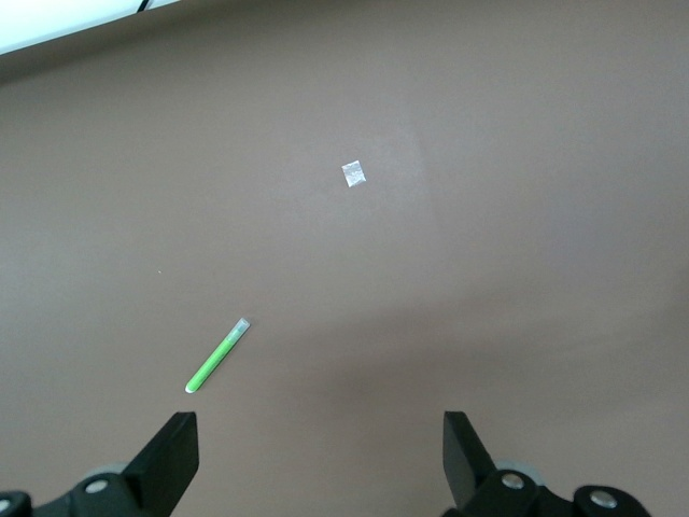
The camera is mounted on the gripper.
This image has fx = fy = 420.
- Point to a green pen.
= x=219, y=355
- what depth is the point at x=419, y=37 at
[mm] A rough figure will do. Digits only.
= 533
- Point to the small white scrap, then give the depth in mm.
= x=353, y=173, 553 mm
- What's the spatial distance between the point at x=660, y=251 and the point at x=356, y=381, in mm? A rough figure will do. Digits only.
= 430
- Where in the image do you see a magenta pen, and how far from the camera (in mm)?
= not in view
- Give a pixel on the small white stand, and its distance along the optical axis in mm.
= not in the image
